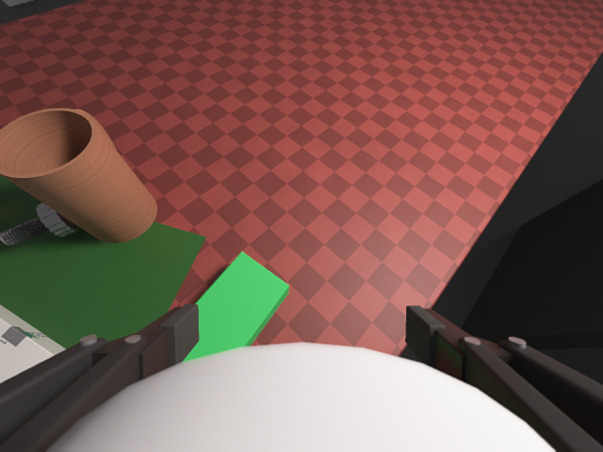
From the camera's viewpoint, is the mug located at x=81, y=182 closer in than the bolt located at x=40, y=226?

yes

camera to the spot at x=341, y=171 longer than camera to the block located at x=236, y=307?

yes

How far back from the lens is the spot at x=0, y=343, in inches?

Estimated at 8.2 inches.

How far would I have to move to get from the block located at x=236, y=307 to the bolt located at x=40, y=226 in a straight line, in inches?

Roughly 8.7 inches in a straight line.

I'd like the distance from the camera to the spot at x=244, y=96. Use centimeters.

Around 40.8 centimeters.

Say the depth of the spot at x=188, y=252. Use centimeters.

The camera is 28.2 centimeters from the spot at x=188, y=252.

